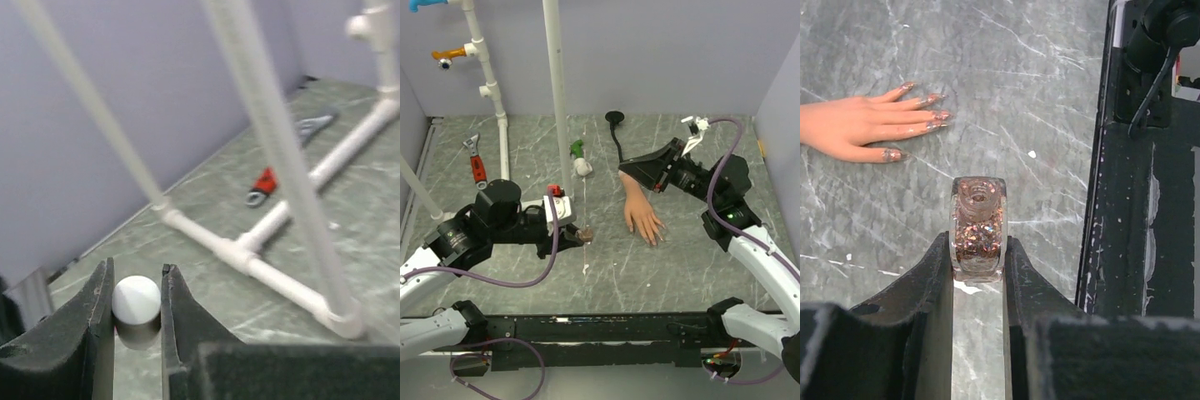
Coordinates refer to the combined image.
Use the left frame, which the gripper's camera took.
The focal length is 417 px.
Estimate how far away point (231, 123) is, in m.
0.899
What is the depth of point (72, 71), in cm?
57.8
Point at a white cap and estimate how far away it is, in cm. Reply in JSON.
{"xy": [137, 300], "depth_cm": 12.2}
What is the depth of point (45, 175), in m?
0.790
